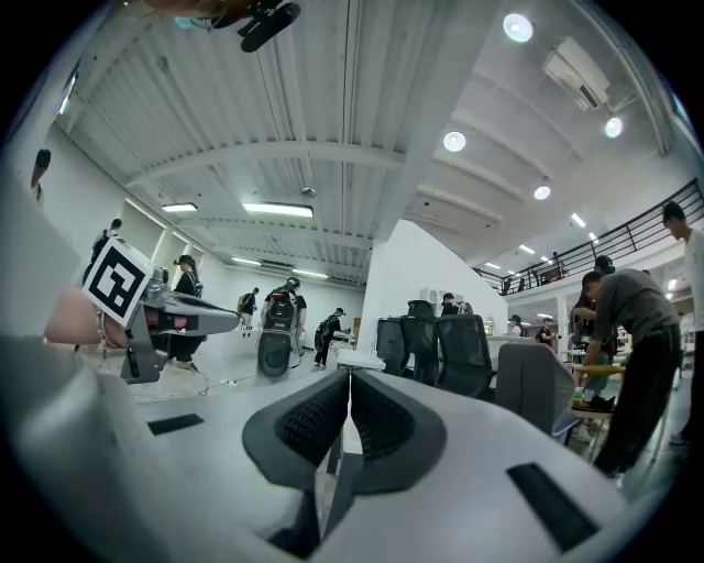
Query: Could you work out the distance between pixel (419, 262) and pixel (392, 210)? Use metres. Just the number.
Result: 1.88
Query: Which is farther away in this picture, pixel (419, 262) or pixel (273, 170)?
Result: pixel (419, 262)
Query: Which sits in front relative to the camera, pixel (392, 210) or pixel (480, 359)?
Result: pixel (480, 359)
Query: Looking at this photo, would you say pixel (312, 212) is nearer to the camera than pixel (466, 231)?
Result: Yes
Query: Pixel (355, 353) closer than 4 m to the lens?
Result: Yes
